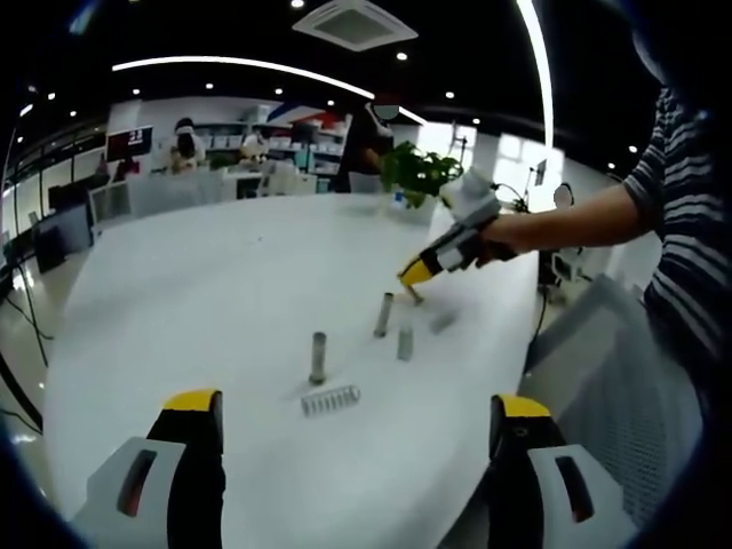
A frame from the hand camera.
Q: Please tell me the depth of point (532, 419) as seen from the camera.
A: Roughly 7.0 centimeters
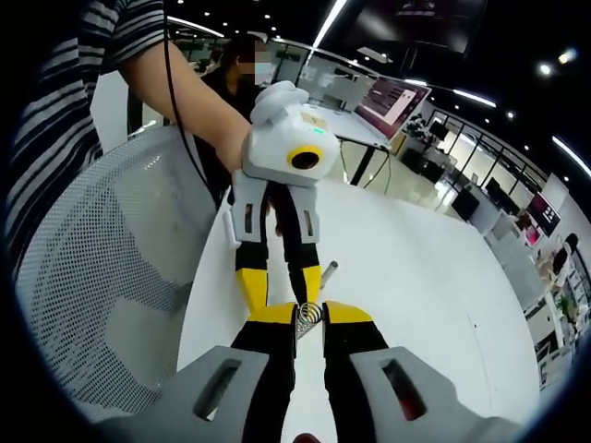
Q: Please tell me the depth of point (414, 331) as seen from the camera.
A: Roughly 25.5 centimeters
